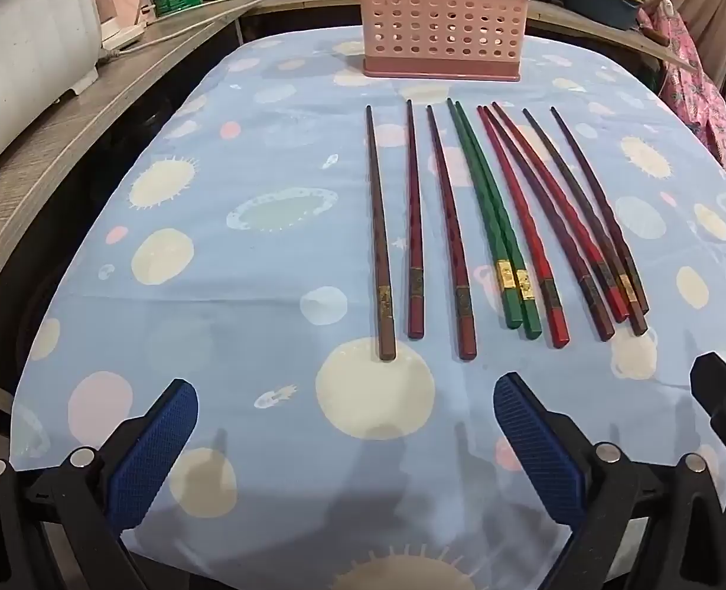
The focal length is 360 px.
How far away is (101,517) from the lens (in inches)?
1.78

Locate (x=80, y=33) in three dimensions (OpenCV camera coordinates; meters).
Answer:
(-0.315, -0.289, 0.230)

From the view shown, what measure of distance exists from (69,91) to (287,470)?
0.477 meters

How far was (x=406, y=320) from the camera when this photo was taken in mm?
185

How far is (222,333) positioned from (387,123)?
222 mm

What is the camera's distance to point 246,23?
0.599 metres

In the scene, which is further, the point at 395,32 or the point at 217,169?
the point at 395,32

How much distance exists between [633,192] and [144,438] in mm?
344

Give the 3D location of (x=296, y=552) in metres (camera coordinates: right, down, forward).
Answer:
(-0.026, 0.109, 0.123)

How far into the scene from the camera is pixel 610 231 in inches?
8.26

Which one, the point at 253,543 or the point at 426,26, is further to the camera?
the point at 426,26

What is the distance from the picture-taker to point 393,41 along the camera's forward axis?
0.316 metres

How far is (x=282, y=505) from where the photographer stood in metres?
0.135

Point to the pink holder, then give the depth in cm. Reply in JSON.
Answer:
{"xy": [439, 16], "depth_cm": 28.6}

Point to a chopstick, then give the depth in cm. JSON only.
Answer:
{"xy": [380, 237], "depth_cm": 21.2}

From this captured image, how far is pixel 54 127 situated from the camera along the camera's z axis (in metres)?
0.241

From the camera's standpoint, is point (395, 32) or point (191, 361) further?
point (395, 32)

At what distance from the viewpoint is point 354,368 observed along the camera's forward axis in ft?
0.562

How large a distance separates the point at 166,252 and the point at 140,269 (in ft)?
0.073
